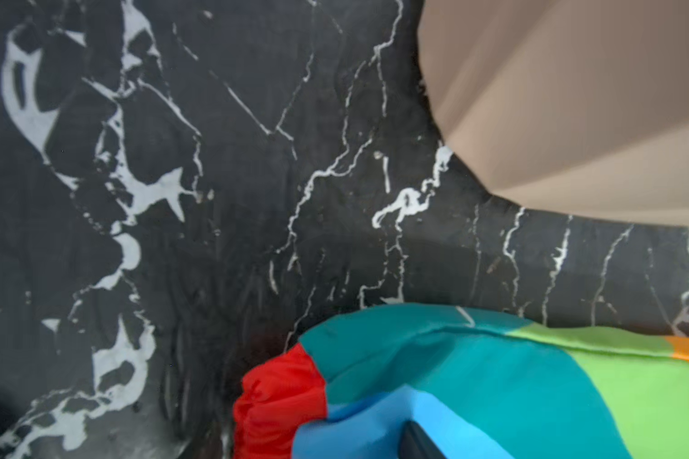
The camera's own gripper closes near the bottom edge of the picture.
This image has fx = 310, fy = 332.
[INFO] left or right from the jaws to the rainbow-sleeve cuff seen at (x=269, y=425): Left
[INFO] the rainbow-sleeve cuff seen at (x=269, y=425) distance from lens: 0.08 metres
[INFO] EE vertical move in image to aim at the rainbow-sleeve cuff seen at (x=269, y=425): Up
